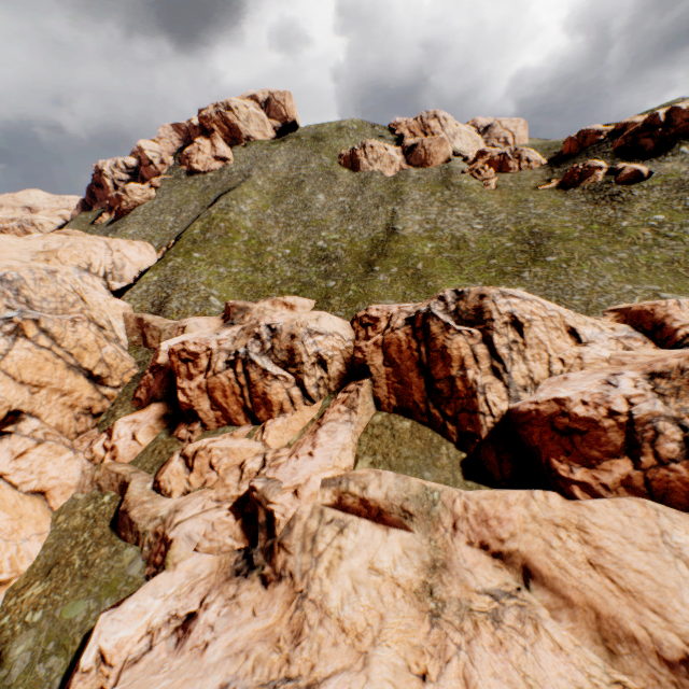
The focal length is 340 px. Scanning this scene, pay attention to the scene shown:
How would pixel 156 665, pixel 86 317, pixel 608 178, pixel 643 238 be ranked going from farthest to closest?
pixel 608 178
pixel 643 238
pixel 86 317
pixel 156 665

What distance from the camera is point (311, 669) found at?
480 inches

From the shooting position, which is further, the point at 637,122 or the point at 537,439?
the point at 637,122

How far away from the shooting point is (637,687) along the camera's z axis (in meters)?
11.9

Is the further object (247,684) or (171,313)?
(171,313)

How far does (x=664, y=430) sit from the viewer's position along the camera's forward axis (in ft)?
55.8

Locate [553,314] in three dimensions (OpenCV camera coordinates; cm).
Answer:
(1602, -227, 2636)

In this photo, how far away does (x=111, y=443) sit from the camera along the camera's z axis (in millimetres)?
30562

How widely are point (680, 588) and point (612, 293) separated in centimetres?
2685

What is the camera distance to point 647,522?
50.9ft

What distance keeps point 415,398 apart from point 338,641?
15.9 metres

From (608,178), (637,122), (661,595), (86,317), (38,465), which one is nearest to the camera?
(661,595)

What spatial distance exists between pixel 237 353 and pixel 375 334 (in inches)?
488

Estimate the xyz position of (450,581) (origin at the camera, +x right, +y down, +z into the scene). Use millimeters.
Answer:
(4826, 10804, 15680)

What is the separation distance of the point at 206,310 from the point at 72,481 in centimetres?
2394

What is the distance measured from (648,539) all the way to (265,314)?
36.0m

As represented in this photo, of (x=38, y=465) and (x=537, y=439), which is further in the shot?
(x=38, y=465)

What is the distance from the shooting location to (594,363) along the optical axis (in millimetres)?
24375

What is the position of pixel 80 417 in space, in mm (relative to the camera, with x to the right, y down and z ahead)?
(-25461, 7000, 33188)

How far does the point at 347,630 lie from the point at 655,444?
17.0 m

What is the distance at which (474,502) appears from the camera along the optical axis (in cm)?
1930

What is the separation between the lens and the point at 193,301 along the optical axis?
155ft

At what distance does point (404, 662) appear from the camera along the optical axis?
11.9 m
